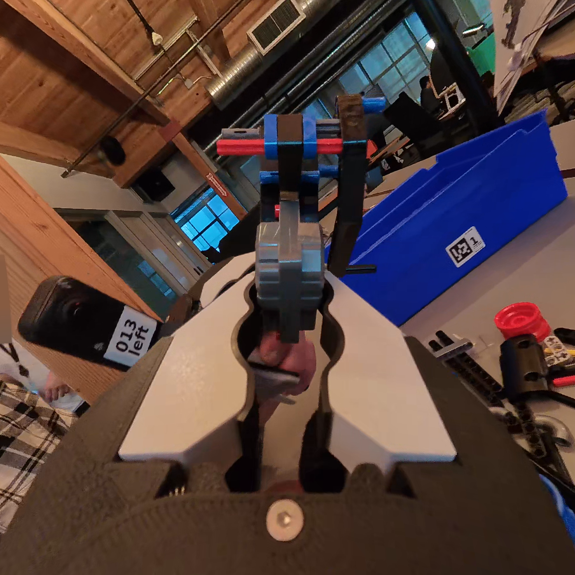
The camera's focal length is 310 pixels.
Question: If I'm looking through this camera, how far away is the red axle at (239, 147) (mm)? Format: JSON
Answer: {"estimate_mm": 102}

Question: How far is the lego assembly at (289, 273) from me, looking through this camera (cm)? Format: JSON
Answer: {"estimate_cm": 10.4}

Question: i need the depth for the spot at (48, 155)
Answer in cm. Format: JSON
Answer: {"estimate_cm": 362.3}

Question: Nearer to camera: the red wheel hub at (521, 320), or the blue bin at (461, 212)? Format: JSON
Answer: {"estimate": "red wheel hub"}

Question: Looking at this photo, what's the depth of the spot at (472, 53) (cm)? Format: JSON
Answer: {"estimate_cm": 255.4}

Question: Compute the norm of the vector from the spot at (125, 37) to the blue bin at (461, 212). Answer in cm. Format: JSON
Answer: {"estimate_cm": 458.1}

